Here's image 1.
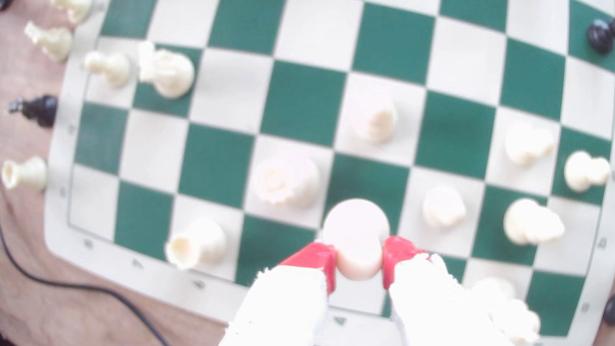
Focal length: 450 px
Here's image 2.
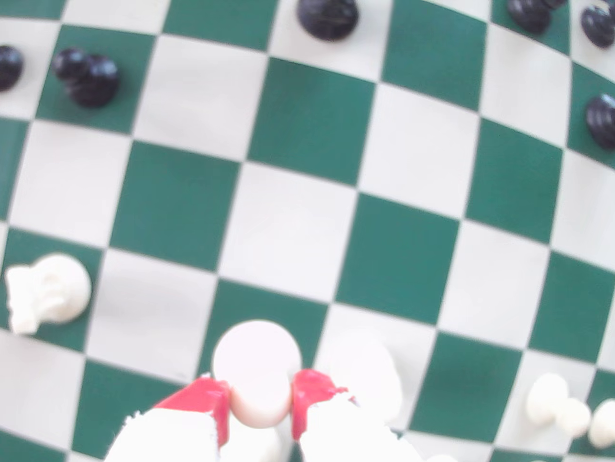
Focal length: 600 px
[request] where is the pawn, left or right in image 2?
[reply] Left
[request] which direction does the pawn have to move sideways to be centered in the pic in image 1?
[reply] Left
